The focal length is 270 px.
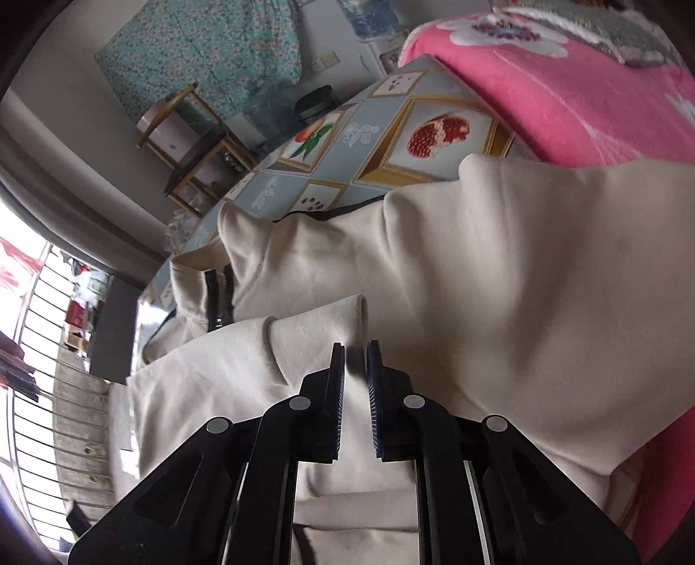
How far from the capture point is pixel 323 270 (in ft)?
0.641

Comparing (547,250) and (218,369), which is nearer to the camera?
(547,250)

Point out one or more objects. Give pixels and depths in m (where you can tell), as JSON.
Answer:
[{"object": "sleeve cuff", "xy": [317, 339], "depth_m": 0.137}, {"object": "pink floral blanket", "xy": [565, 87]}]

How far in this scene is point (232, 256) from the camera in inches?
9.05

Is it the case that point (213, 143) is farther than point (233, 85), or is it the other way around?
point (233, 85)

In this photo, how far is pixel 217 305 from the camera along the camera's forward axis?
0.237 metres

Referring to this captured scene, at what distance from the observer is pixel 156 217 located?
1.161 metres

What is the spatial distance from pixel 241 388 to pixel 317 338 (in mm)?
90

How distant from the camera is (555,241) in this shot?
0.108 metres

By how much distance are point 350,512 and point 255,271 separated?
0.201m

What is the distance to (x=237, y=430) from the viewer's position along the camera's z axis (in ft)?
0.221

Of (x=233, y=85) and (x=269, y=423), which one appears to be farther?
(x=233, y=85)

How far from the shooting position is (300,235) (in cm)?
21.6

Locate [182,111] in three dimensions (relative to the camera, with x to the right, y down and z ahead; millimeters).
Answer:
(-1045, -1056, 1105)

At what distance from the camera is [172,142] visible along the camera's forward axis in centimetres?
108.6

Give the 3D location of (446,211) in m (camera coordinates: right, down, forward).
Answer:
(0.057, -0.046, 0.154)

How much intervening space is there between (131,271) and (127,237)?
292mm

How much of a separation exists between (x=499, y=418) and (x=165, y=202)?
5.599 feet
